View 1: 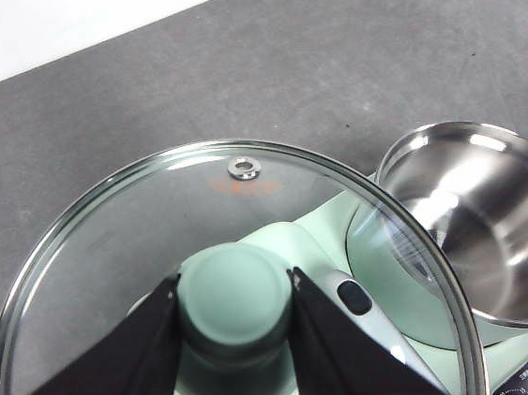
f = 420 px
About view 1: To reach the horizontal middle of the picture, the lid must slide right.
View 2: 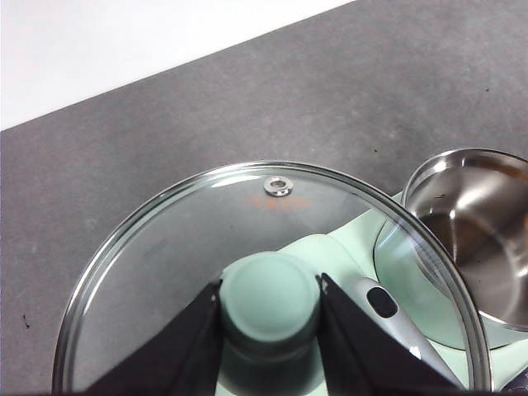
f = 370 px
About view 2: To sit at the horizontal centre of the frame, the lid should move right.
